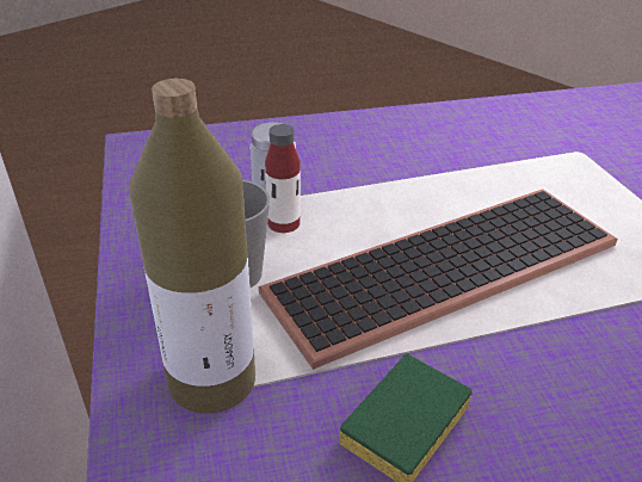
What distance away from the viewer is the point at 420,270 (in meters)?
0.757

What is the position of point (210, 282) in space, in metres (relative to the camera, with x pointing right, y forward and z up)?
(-0.088, 0.514, -0.033)

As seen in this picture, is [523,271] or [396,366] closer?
[396,366]

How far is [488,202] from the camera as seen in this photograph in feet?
2.957

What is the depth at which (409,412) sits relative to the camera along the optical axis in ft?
1.933

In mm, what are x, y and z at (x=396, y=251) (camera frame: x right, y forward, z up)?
(91, 785, -12)

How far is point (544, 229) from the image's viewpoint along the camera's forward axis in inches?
32.45

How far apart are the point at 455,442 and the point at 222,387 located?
0.220 meters

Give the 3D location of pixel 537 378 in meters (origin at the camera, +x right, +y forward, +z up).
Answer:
(0.218, 0.657, -0.139)

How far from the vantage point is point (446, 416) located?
0.586 metres

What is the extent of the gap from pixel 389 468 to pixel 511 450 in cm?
11.9

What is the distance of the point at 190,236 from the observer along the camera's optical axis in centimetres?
48.2

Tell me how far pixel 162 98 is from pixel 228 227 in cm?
10.9

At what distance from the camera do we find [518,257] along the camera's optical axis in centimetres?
78.2

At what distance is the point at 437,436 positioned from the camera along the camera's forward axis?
57.0 cm

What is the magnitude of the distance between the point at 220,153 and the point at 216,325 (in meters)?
0.150

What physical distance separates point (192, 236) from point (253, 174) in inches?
15.44

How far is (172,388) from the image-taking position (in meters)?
0.610

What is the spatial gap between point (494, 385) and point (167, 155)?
0.397 meters
